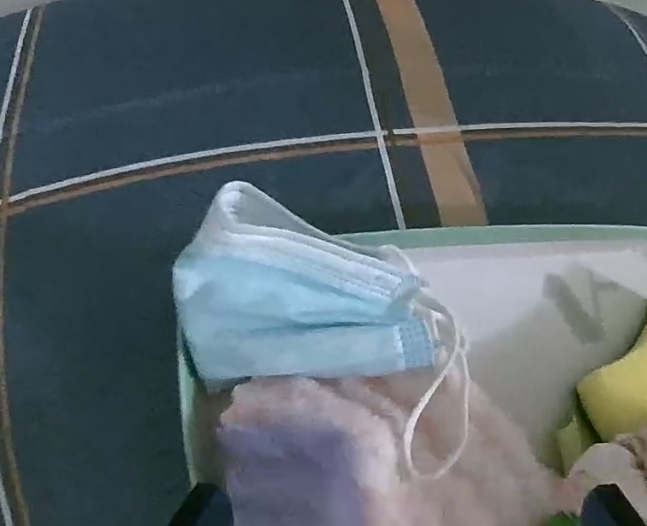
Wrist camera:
> how far away is pixel 76,243 from pixel 492,294
Report lengths in inches.
7.5 inches
> What is the depth value of pixel 104,500 (inches)?
7.2 inches
> What's the straight distance from pixel 104,500 over to pixel 301,210 (inches)?
5.9 inches
> Is pixel 301,210 more distant from the camera than 7 inches?
Yes
> Compute the depth of pixel 492,294 in camera coordinates. Report lengths in inches.
9.1 inches
> So how far is pixel 476,260 from pixel 247,112 (inches)?
5.3 inches
